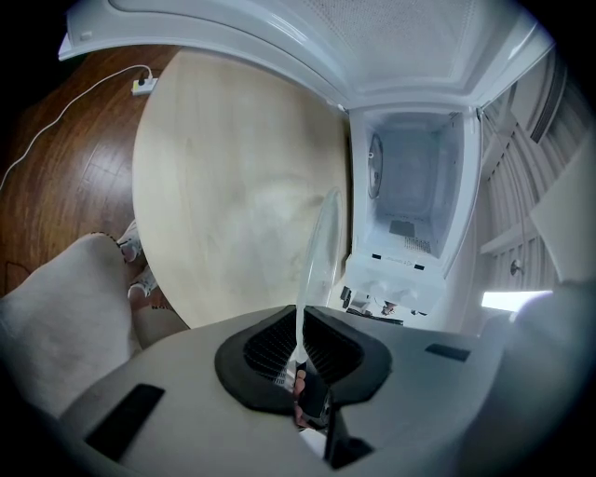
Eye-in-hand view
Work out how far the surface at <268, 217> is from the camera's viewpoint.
I'd say 5.8 inches.
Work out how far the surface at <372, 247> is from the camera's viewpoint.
I'd say 12.4 inches.
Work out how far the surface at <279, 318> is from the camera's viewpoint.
I'd say 3.4 inches.
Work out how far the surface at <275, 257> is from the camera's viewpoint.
I'd say 6.5 inches.
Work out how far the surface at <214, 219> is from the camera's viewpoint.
I'd say 4.0 inches.
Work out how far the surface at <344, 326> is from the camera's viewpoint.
I'd say 2.9 inches.
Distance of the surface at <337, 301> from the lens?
Roughly 17.1 inches from the viewpoint.
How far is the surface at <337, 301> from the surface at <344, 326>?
approx 15.9 inches
